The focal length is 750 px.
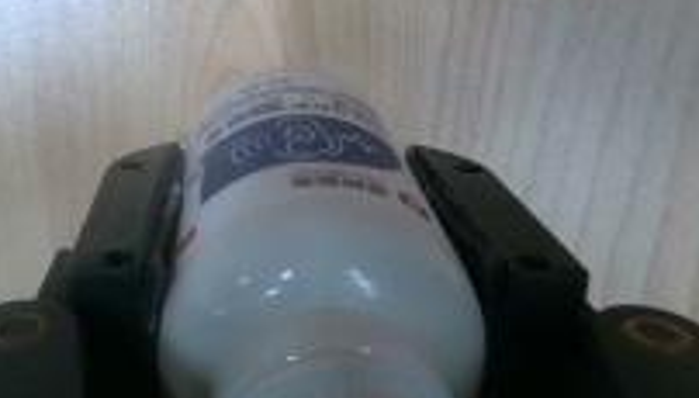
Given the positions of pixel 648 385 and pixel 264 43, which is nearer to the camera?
pixel 648 385

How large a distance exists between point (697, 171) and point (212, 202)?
142 mm

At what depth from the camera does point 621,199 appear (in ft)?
0.617

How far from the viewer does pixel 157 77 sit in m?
0.162

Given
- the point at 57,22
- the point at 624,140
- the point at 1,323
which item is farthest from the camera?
the point at 624,140

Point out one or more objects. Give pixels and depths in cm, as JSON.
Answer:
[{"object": "white bottle", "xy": [316, 282], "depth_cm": 7.1}]

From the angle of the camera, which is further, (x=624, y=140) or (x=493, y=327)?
(x=624, y=140)

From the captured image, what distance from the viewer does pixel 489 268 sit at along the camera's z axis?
82mm

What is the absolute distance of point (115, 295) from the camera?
0.073m

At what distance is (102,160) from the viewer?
16.9cm

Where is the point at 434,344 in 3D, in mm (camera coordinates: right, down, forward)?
(8, 14, 73)

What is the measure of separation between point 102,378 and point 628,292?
0.511 feet

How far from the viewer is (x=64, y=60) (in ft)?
0.516

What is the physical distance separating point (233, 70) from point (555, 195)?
0.080 meters

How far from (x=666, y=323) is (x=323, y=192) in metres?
0.035

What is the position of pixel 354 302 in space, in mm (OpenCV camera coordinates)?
(0, 10, 71)

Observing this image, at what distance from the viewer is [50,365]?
0.210ft

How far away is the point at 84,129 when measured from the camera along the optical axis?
0.541 ft
